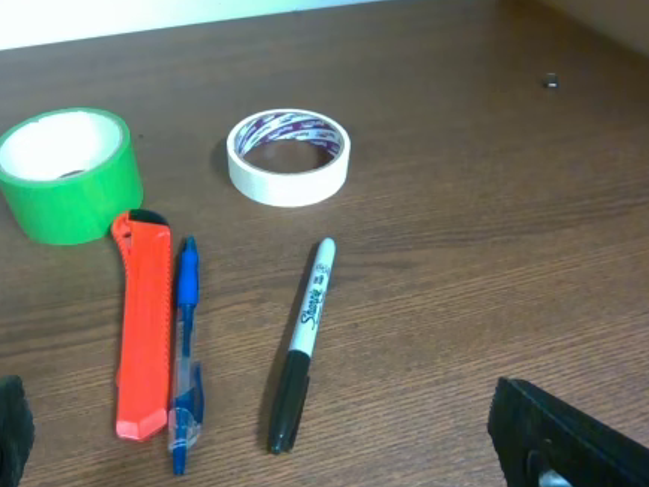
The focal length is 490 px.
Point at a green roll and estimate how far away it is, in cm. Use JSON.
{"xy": [61, 160], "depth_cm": 36.5}
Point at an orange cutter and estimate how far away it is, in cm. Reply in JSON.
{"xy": [140, 227], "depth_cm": 30.7}
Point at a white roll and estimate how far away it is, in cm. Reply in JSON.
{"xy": [300, 188], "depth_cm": 33.5}
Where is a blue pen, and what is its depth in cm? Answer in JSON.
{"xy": [187, 410], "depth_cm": 23.1}
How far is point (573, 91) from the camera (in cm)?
45.4
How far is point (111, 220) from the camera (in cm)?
32.1
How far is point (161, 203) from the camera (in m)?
0.35
